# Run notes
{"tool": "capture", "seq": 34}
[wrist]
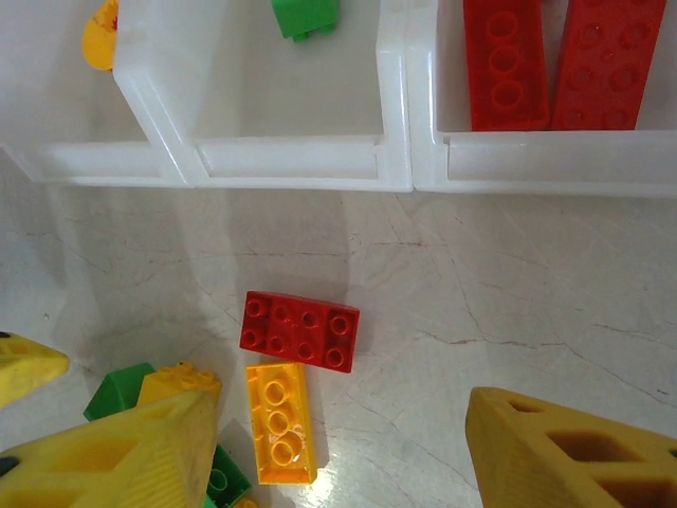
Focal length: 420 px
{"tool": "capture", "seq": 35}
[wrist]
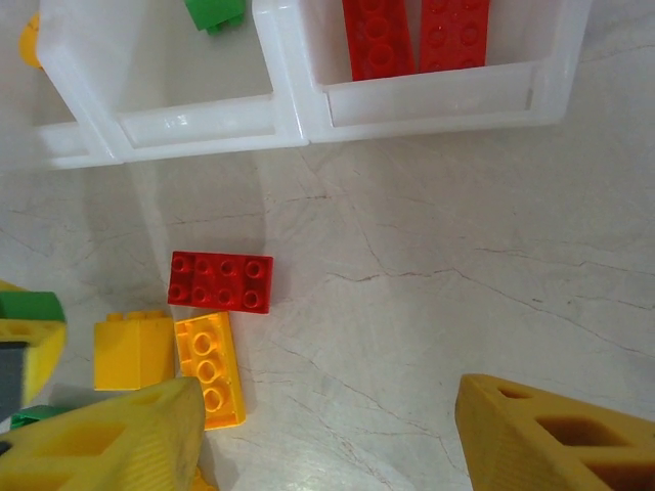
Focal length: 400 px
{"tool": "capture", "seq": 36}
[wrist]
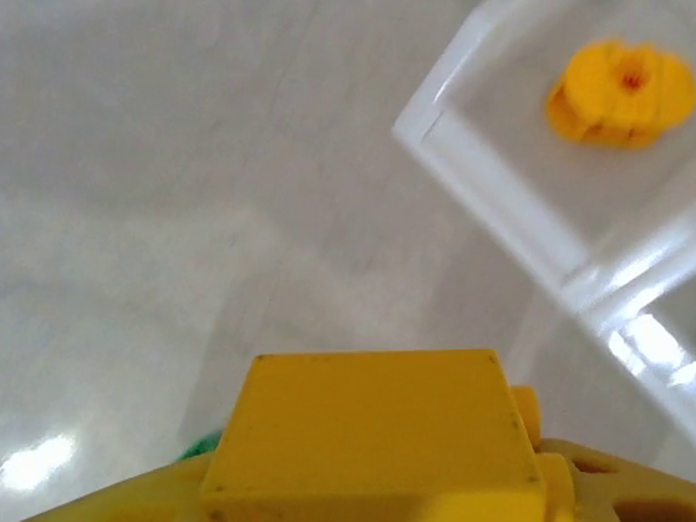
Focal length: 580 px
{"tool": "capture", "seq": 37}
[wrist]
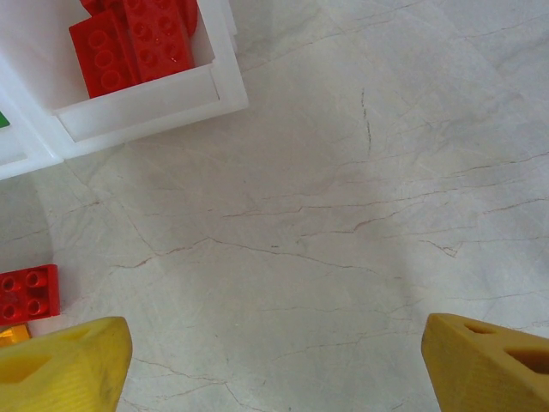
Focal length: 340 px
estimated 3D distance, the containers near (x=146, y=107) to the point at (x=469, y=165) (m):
0.192
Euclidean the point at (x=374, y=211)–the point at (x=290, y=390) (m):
0.115
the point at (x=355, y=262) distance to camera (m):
0.199
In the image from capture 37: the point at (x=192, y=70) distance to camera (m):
0.184
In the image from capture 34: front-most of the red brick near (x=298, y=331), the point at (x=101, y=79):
red brick near (x=298, y=331)
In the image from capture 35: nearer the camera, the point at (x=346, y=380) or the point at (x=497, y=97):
point at (x=497, y=97)
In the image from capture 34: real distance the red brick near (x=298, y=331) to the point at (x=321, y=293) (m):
0.028
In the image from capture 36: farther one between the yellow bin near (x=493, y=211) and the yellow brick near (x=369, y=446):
yellow bin
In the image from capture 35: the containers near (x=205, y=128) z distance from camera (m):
0.218
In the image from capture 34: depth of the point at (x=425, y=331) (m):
0.214
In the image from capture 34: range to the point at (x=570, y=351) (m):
0.193
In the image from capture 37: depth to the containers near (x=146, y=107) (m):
0.190
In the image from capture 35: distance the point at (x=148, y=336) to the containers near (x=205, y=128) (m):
0.122
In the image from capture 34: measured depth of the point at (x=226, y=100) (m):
0.235
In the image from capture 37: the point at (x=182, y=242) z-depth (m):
0.215
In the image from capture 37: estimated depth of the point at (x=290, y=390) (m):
0.192
